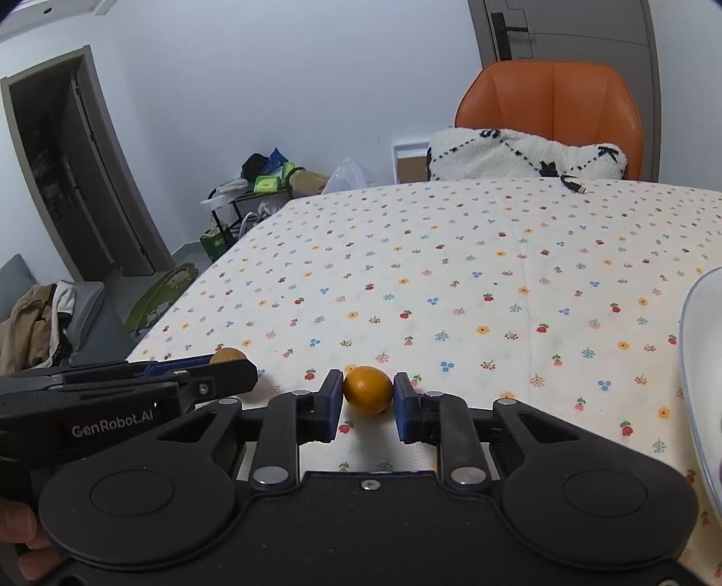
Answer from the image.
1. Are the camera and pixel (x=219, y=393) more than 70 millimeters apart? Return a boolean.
True
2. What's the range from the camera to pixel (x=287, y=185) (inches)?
Pixel (x=287, y=185) sits about 64.9 inches away.
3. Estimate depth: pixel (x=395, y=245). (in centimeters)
30.2 centimeters, roughly.
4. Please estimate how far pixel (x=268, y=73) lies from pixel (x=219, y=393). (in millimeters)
About 1851 millimeters.
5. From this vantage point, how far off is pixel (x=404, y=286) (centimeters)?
Roughly 24.8 centimeters.
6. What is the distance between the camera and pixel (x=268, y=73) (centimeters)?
Maybe 144.1 centimeters.
